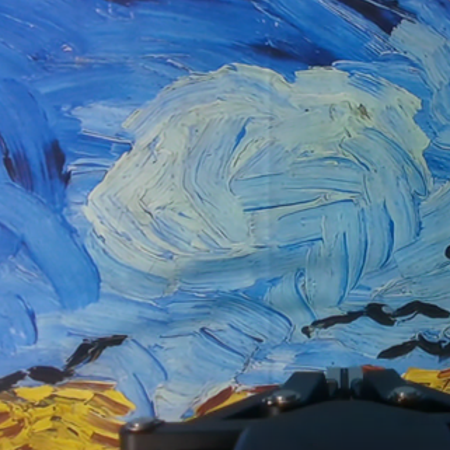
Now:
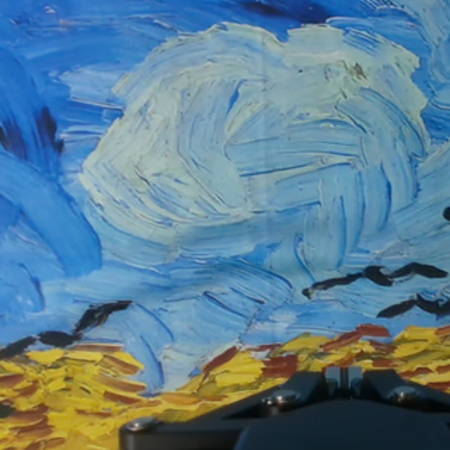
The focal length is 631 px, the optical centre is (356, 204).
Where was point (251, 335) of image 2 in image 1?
[248, 375]
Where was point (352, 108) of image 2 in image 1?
[356, 147]
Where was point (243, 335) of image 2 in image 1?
[239, 375]
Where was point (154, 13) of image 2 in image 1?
[168, 53]
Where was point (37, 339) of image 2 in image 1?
[26, 375]
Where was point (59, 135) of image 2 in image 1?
[67, 167]
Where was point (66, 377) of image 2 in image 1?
[53, 417]
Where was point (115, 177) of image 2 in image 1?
[119, 209]
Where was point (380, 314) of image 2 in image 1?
[381, 355]
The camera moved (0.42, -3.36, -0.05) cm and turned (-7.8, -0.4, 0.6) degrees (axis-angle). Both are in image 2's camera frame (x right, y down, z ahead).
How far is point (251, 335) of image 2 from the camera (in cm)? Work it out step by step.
Same point in image 1: (248, 375)
Lens distortion: small
Without the rotation = (248, 375) rotated by (7.8, 0.4, -0.6) degrees = (257, 286)
Shift in y = 286 - 335 = -49 px
Pixels from centre = 286 - 204 = 82 px
Depth = (focal length × move down - pixels from centre × move ahead) / shift = (631 × (-3.36) - 82 × (-0.05)) / (-49) = (-2120.16 - (-4.1)) / (-49) = -2116.06 / (-49) = 43.2 cm
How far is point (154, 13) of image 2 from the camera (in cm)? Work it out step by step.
Same point in image 1: (168, 53)
Lens distortion: small
Without the rotation = (168, 53) rotated by (7.8, 0.4, -0.6) degrees = (163, -39)
Shift in y = -39 - 13 = -52 px
Pixels from centre = -39 - 204 = -243 px
Depth = (focal length × move down - pixels from centre × move ahead) / shift = (631 × (-3.36) - (-243) × (-0.05)) / (-52) = (-2120.16 - 12.15) / (-52) = -2132.31 / (-52) = 41.0 cm
